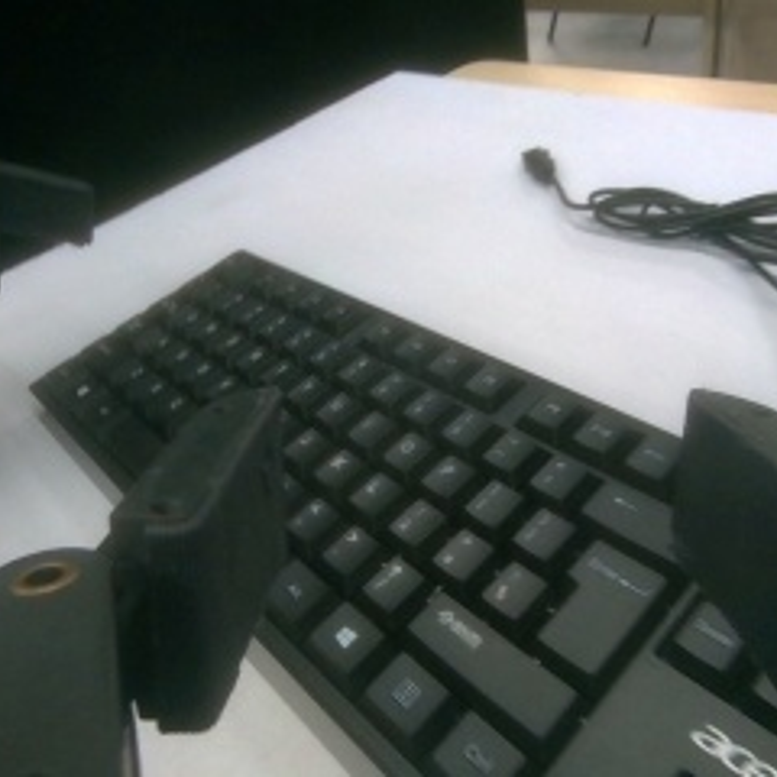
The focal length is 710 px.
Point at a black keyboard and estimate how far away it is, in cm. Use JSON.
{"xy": [490, 623], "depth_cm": 18.7}
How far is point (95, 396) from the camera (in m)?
0.303
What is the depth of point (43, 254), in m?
0.480
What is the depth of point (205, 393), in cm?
28.6
